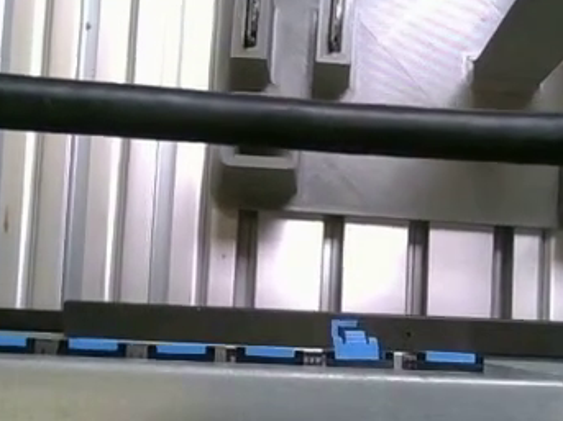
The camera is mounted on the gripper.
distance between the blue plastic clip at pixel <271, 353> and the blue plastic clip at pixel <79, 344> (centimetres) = 4.3
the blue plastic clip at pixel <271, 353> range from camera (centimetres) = 14.4
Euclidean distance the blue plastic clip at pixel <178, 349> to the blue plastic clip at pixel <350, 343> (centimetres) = 4.1
